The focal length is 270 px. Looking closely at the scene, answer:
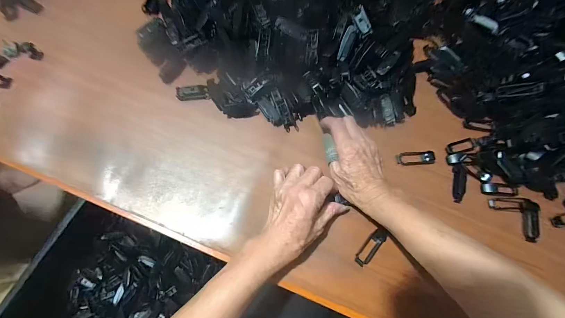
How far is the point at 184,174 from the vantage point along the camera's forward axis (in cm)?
38.1

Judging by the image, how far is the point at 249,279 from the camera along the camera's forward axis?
0.299m

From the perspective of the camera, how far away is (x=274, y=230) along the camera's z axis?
325 mm

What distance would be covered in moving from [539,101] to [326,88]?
324 mm

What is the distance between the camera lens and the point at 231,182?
0.384 metres

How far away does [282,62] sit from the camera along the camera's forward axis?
0.395 metres

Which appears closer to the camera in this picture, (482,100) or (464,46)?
(482,100)

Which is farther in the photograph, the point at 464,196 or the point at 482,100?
the point at 482,100

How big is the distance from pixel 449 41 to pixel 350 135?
305 mm

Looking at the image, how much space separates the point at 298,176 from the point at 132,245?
60.8 centimetres

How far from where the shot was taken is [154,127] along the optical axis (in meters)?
0.401

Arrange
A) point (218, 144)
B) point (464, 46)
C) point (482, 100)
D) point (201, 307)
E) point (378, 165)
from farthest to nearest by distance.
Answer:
1. point (464, 46)
2. point (482, 100)
3. point (218, 144)
4. point (378, 165)
5. point (201, 307)

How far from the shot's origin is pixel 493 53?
1.517ft

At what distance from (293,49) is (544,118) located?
388 mm

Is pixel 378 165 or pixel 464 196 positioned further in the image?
pixel 464 196

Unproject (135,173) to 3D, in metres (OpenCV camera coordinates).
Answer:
(-0.206, 0.020, 0.375)

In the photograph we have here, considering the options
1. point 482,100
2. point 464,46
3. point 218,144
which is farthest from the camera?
point 464,46

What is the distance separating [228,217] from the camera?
14.53 inches

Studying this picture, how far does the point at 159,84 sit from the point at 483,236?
53.9 centimetres

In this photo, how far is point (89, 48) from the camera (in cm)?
44.6

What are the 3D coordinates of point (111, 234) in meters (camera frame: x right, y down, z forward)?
(-0.462, 0.204, 0.724)

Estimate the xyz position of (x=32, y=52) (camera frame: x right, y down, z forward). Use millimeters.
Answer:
(-402, -170, 430)

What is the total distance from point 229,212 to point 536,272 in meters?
0.437
